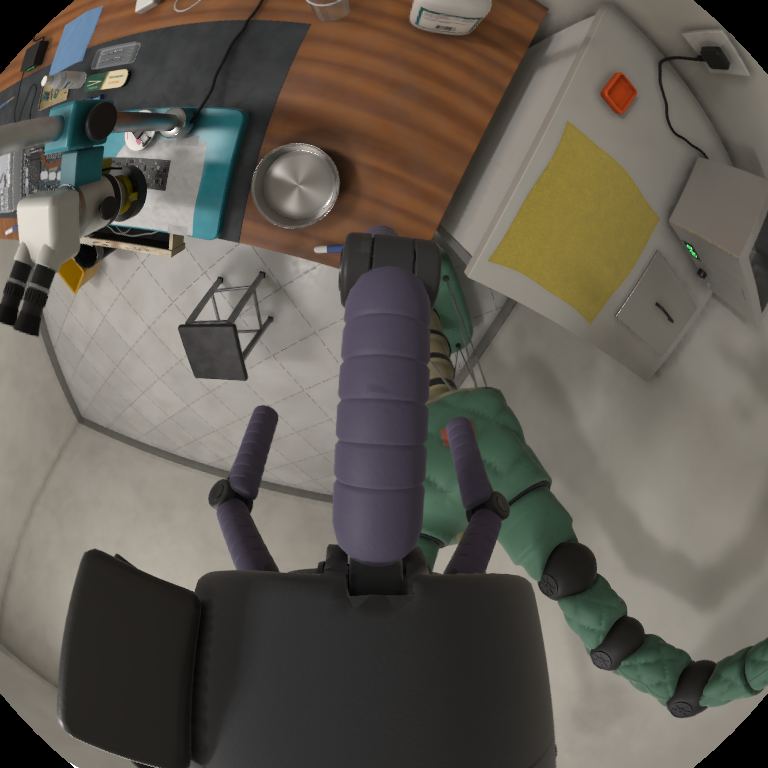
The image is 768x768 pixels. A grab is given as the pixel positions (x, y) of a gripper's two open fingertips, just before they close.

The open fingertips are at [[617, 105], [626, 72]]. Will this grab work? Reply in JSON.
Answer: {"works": false, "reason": "finger_hits_object"}

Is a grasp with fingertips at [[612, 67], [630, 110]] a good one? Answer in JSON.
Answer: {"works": true}

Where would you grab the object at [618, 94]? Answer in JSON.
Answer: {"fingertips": [[602, 76], [629, 109]]}

